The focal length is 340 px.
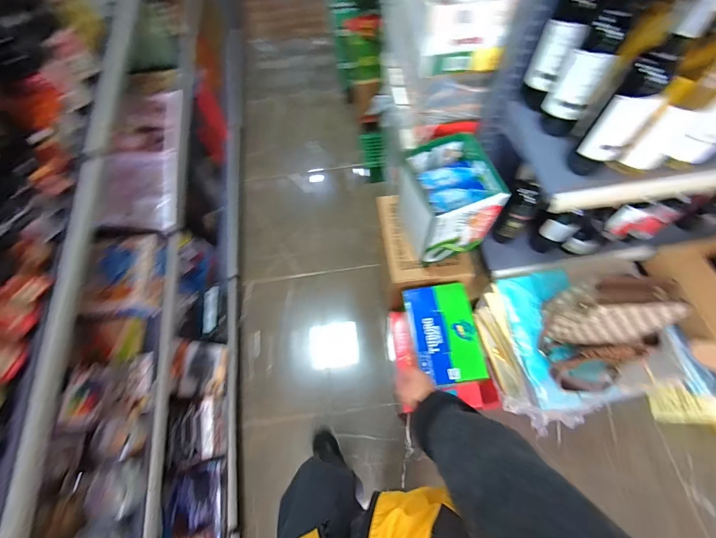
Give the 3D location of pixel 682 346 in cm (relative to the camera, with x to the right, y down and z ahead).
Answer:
(82.3, 19.7, 85.2)

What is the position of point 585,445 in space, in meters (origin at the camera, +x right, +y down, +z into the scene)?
(0.878, 0.679, 1.293)

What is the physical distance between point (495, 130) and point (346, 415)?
105.8 centimetres

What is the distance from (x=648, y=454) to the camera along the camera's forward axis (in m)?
1.73

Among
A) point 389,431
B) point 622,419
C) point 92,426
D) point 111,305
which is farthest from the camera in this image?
point 622,419

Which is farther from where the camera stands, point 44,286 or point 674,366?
point 674,366

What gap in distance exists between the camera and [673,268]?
0.89 metres

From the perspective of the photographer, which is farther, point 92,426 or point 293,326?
point 293,326

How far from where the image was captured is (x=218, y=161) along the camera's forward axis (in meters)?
1.56

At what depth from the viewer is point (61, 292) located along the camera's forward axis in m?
0.62

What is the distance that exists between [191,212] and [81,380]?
2.481 ft

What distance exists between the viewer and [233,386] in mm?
1235

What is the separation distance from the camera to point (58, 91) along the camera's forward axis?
0.72 m

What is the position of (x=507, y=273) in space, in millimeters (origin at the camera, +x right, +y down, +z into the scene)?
(422, 13, 945)

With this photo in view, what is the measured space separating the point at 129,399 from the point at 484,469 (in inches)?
32.84

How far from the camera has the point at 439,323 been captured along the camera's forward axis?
920 mm

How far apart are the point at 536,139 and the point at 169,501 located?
131.5 cm

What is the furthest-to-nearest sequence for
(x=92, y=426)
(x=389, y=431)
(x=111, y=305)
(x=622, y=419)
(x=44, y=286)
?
(x=622, y=419)
(x=389, y=431)
(x=111, y=305)
(x=92, y=426)
(x=44, y=286)

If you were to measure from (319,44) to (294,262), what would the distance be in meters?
1.68

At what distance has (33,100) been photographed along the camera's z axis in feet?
2.20

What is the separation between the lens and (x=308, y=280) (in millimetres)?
1465

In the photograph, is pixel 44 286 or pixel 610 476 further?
pixel 610 476

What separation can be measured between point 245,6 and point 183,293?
1.95 m
